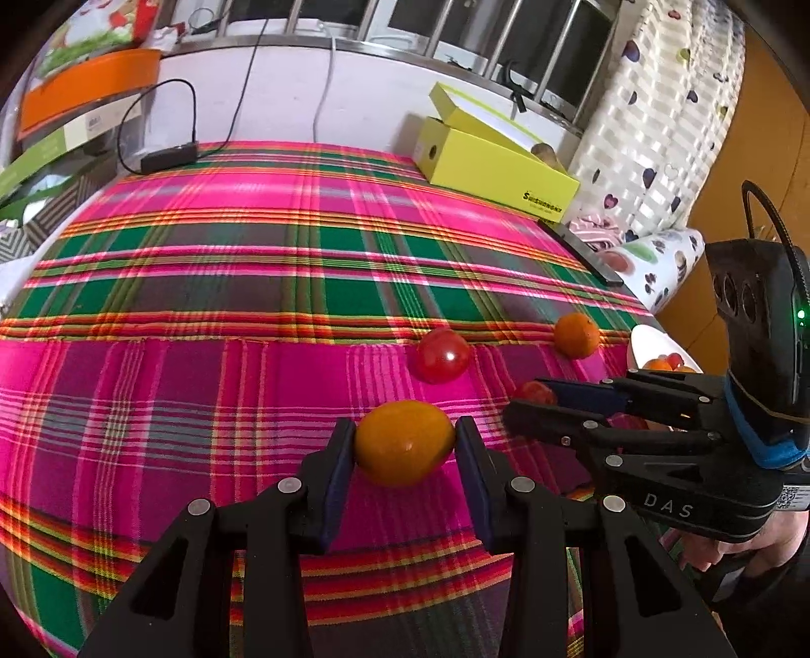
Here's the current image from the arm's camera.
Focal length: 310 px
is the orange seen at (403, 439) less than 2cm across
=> no
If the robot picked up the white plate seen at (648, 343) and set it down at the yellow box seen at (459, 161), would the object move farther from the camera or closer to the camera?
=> farther
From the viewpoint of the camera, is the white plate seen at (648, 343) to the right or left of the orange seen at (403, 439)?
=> right
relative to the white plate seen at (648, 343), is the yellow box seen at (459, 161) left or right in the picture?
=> left
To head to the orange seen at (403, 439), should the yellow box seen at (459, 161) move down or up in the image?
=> down
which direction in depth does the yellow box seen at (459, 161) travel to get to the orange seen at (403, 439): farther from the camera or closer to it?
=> closer
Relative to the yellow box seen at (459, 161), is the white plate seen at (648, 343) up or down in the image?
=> down
